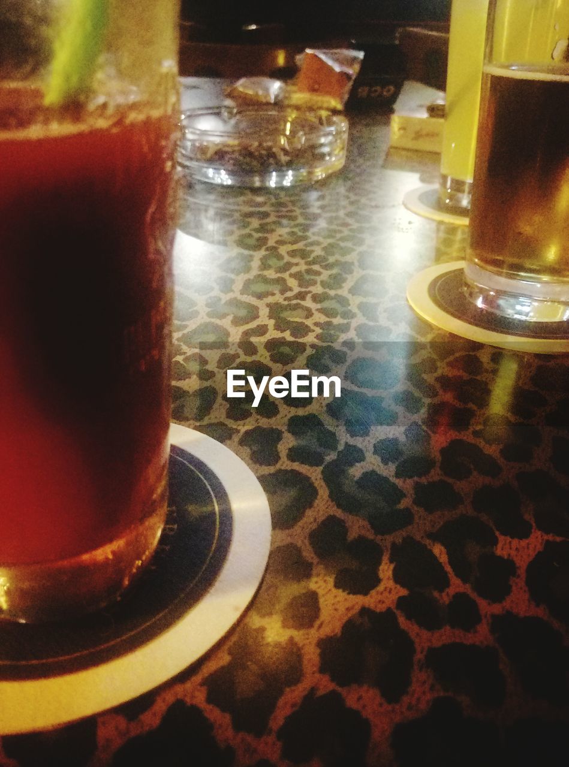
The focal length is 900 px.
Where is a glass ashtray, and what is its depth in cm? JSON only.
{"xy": [261, 145], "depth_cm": 76.5}
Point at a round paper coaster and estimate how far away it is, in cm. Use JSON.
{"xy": [431, 205], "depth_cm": 71.9}
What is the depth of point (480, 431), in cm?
46.6
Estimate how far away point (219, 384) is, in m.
0.493
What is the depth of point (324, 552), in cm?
40.9
